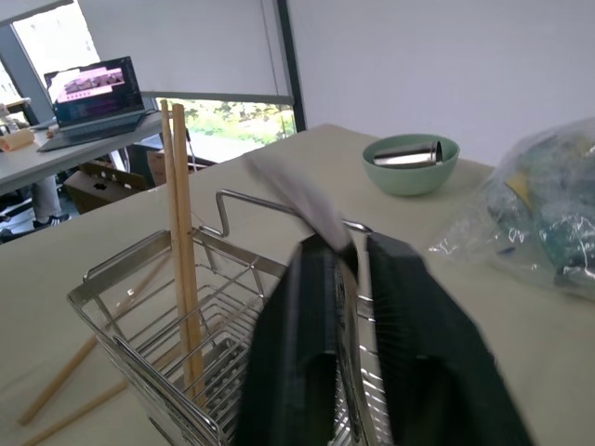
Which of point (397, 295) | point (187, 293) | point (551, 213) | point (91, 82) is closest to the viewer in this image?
point (397, 295)

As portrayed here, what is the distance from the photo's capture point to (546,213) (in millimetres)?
330

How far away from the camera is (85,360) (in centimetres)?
34.8

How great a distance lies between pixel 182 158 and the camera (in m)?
0.250

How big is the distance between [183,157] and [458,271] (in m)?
0.283

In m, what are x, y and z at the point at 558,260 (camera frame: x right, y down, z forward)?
(0.227, 0.032, 0.310)

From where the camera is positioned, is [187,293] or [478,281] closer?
[187,293]

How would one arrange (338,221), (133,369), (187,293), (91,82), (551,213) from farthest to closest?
(91,82) > (551,213) > (187,293) > (133,369) > (338,221)

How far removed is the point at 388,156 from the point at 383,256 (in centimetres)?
46.7

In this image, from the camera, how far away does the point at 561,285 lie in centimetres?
31.6

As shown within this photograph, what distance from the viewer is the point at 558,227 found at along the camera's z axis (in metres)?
0.316

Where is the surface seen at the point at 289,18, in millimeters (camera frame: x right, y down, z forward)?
(-8, -563, 1003)

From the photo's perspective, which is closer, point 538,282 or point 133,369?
point 133,369

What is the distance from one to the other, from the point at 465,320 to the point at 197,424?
5.09 inches

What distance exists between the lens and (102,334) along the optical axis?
20.2 cm

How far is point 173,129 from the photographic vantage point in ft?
0.809

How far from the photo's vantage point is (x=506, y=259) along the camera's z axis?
344 mm

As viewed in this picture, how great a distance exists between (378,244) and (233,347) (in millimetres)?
244

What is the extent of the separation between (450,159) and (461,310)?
48.8 cm

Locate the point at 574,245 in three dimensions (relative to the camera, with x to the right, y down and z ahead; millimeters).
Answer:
(235, 19, 304)

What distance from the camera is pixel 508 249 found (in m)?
0.343

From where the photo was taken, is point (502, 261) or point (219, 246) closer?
point (219, 246)

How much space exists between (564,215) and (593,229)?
0.026 meters
